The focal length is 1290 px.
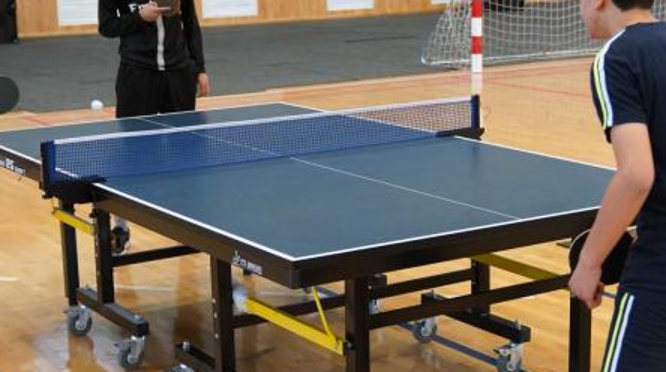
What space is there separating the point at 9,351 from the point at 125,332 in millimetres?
481

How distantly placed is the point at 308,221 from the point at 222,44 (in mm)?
12887

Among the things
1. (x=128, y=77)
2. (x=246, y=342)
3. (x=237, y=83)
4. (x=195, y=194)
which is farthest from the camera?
(x=237, y=83)

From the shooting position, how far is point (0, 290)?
620 centimetres

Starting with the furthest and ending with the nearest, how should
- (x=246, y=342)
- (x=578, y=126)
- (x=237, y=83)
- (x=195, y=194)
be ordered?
(x=237, y=83), (x=578, y=126), (x=246, y=342), (x=195, y=194)

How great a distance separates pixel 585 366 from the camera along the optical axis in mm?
4418

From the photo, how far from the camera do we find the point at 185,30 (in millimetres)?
6611

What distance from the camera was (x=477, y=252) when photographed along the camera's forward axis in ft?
12.6

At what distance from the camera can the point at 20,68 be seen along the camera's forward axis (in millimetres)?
14436

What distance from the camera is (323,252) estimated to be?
363 centimetres

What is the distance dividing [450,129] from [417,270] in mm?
1043

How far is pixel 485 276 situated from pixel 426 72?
28.9 feet

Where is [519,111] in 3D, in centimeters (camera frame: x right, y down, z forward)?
(163, -65, 1120)

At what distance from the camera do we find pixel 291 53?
15682 mm

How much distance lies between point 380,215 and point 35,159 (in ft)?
5.39

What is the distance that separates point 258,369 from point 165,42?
2.09m

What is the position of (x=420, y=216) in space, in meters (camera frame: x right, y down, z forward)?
(0.28, 0.10, 4.04)

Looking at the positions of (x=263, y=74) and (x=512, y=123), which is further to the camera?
(x=263, y=74)

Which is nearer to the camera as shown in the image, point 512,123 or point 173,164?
point 173,164

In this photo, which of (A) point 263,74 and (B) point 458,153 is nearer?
(B) point 458,153

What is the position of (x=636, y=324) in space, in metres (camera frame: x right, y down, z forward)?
(0.68, 0.31, 2.85)

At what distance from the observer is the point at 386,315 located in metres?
4.08

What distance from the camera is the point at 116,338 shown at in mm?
5494
